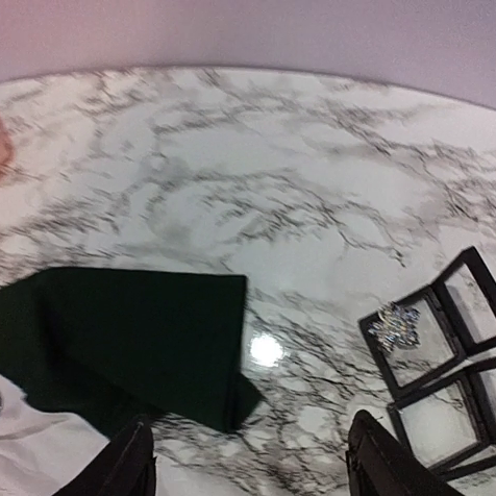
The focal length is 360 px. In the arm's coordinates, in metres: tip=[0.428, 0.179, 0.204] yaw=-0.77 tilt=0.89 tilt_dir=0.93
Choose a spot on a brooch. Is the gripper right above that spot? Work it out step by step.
Brooch: pixel (393, 326)
Going straight down, the gripper lands at: (289, 416)
Gap right in the picture ≈ 0.087 m
Gap up in the picture ≈ 0.062 m
Picture right, in the arm's axes = (cos(yaw), sin(yaw)) = (cos(-0.77), sin(-0.77)) = (0.718, -0.696)
Picture up, in the arm's axes = (-sin(yaw), cos(yaw)) = (0.696, 0.718)
Move = gap right × picture right + gap up × picture up = 0.087 × (0.718, -0.696) + 0.062 × (0.696, 0.718) = (0.106, -0.016) m
Target = tip + move = (0.428, 0.179) + (0.106, -0.016) = (0.534, 0.163) m
Distance to move = √(0.106² + (-0.016)²) = 0.107 m
Lined up (within 0.02 m)? 0.107 ≥ 0.02, so no
